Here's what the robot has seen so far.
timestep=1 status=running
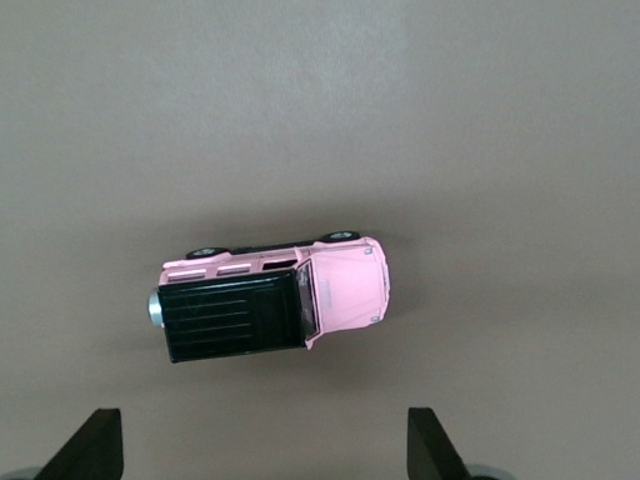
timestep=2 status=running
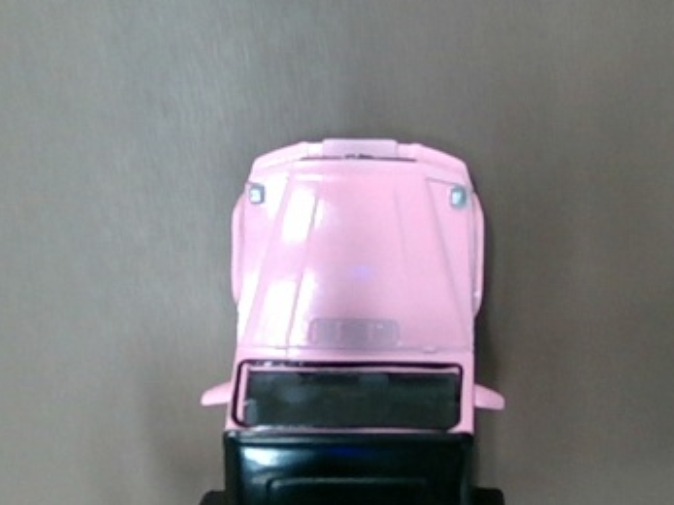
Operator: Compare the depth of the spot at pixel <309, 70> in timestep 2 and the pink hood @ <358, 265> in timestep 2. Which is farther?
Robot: the spot at pixel <309, 70> in timestep 2
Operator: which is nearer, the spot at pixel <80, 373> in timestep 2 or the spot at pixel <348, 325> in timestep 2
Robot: the spot at pixel <348, 325> in timestep 2
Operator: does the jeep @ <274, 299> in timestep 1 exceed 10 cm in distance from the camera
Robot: yes
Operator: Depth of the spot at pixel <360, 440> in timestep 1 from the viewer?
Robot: 31.9 cm
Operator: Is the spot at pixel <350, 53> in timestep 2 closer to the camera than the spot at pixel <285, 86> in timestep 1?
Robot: yes
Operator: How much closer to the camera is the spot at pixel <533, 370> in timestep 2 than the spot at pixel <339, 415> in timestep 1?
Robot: 14.1 cm
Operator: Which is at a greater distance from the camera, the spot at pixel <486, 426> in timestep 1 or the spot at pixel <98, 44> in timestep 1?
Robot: the spot at pixel <486, 426> in timestep 1
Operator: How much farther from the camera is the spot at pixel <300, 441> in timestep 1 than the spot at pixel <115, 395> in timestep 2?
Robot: 13.8 cm
